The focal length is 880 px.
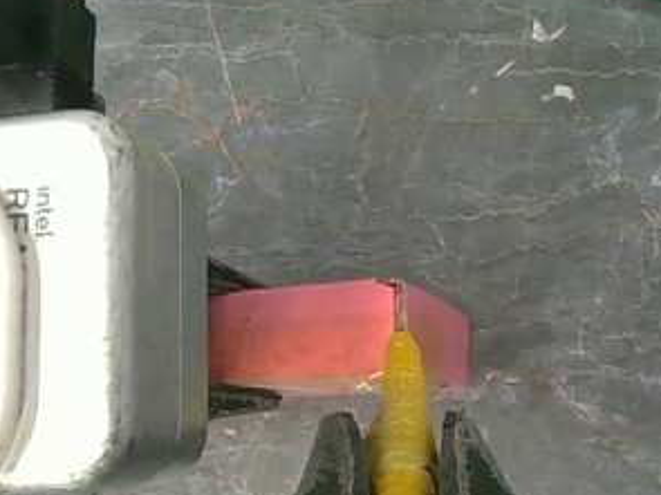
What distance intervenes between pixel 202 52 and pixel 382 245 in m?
0.113

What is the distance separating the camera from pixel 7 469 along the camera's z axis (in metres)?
0.091

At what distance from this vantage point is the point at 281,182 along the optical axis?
0.332 meters

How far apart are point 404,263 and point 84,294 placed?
219 mm

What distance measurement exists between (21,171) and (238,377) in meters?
0.139

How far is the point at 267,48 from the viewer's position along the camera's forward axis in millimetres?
350

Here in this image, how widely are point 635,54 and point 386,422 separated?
205 millimetres

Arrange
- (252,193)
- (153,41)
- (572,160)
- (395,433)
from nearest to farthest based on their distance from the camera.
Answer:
(395,433)
(572,160)
(252,193)
(153,41)

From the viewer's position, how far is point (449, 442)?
12.7cm

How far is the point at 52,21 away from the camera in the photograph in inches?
4.07

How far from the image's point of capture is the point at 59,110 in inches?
3.93

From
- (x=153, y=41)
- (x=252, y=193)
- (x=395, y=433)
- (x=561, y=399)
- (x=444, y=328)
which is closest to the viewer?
(x=395, y=433)

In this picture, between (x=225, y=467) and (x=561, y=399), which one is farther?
(x=225, y=467)

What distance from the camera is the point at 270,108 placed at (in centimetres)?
34.3

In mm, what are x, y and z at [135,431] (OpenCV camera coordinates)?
(-20, 19, 93)

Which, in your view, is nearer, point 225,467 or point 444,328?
point 444,328

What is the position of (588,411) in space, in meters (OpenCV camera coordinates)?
(0.082, 0.052, 0.270)

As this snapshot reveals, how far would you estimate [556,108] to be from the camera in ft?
0.991

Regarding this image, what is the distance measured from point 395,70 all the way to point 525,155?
0.060m

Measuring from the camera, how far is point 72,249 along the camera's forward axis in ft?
0.309

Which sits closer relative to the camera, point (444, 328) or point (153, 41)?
point (444, 328)

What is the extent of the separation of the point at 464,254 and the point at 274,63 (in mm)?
109

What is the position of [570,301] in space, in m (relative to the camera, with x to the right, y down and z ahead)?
(0.079, 0.018, 0.282)
